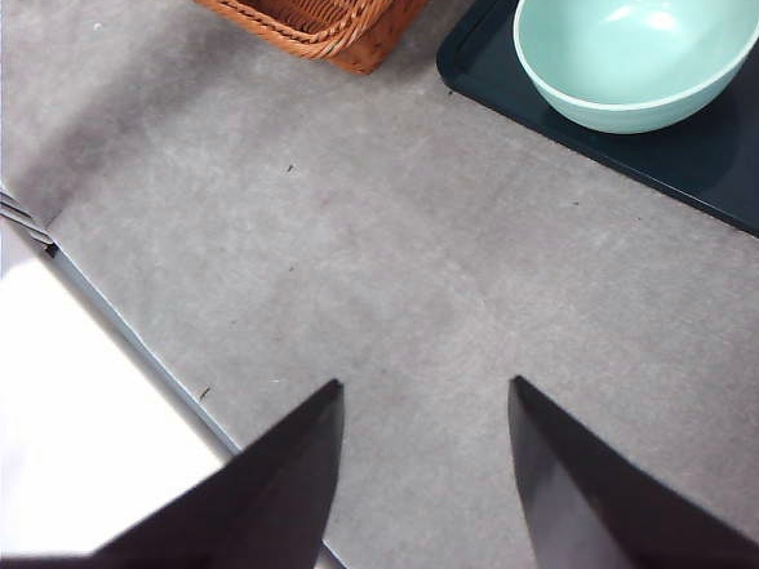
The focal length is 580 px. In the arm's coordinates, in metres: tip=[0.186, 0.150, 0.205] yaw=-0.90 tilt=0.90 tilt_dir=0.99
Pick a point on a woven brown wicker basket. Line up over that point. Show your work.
Woven brown wicker basket: pixel (333, 8)
Going straight down, the gripper lands at: (559, 484)
Error right in the image ≈ -0.133 m
Error up in the image ≈ 0.337 m
Image right, in the arm's axes = (cos(yaw), sin(yaw)) = (cos(-0.90), sin(-0.90)) = (0.622, -0.783)
Image up, in the arm's axes = (-sin(yaw), cos(yaw)) = (0.783, 0.622)
Move = error right × image right + error up × image up = -0.133 × (0.622, -0.783) + 0.337 × (0.783, 0.622) = (0.181, 0.314) m
Target = tip + move = (0.186, 0.150) + (0.181, 0.314) = (0.367, 0.464) m
Distance to move = √(0.181² + 0.314²) = 0.362 m
Lined up already (within 0.02 m)? 0.362 ≥ 0.02, so no
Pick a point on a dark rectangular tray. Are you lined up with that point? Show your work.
Dark rectangular tray: pixel (744, 161)
Going straight down, the gripper lands at: (559, 484)
Error right in the image ≈ 0.109 m
Error up in the image ≈ 0.153 m
Image right, in the arm's axes = (cos(yaw), sin(yaw)) = (cos(-0.90), sin(-0.90)) = (0.622, -0.783)
Image up, in the arm's axes = (-sin(yaw), cos(yaw)) = (0.783, 0.622)
Move = error right × image right + error up × image up = 0.109 × (0.622, -0.783) + 0.153 × (0.783, 0.622) = (0.188, 0.010) m
Target = tip + move = (0.186, 0.150) + (0.188, 0.010) = (0.374, 0.160) m
Distance to move = √(0.188² + 0.010²) = 0.188 m
Lined up (within 0.02 m)? 0.188 ≥ 0.02, so no
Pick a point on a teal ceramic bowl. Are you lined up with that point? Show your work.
Teal ceramic bowl: pixel (633, 39)
Going straight down, the gripper lands at: (559, 484)
Error right in the image ≈ 0.068 m
Error up in the image ≈ 0.246 m
Image right, in the arm's axes = (cos(yaw), sin(yaw)) = (cos(-0.90), sin(-0.90)) = (0.622, -0.783)
Image up, in the arm's axes = (-sin(yaw), cos(yaw)) = (0.783, 0.622)
Move = error right × image right + error up × image up = 0.068 × (0.622, -0.783) + 0.246 × (0.783, 0.622) = (0.235, 0.100) m
Target = tip + move = (0.186, 0.150) + (0.235, 0.100) = (0.421, 0.250) m
Distance to move = √(0.235² + 0.100²) = 0.255 m
Lined up (within 0.02 m)? 0.255 ≥ 0.02, so no
